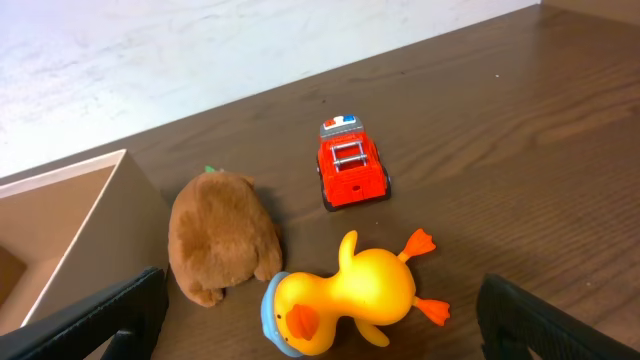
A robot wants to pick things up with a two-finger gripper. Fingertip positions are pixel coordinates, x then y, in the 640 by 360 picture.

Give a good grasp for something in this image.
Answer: [[310, 170], [387, 155]]

